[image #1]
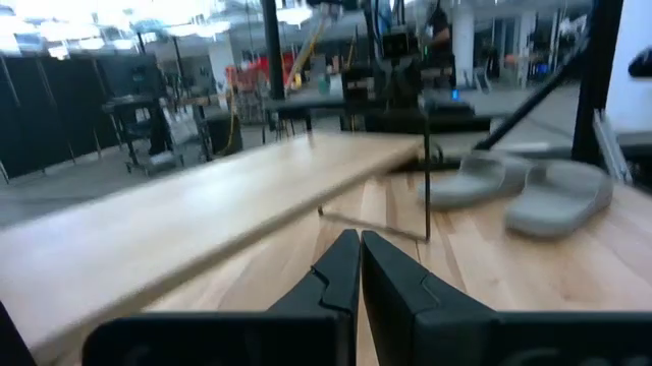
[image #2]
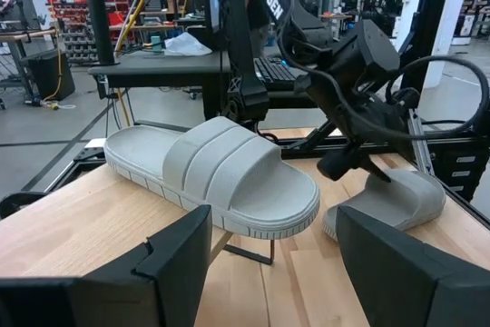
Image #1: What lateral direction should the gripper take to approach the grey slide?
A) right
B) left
A
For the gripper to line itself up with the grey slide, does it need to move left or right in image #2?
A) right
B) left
A
